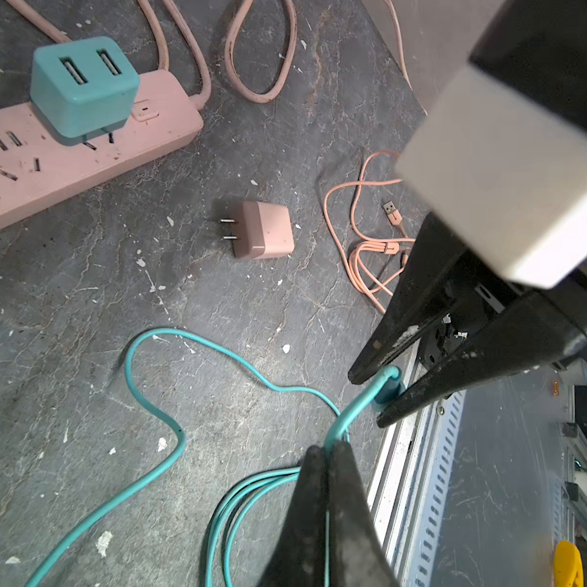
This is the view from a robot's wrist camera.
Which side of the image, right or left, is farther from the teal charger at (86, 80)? right
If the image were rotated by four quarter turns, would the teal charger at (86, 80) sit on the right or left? left
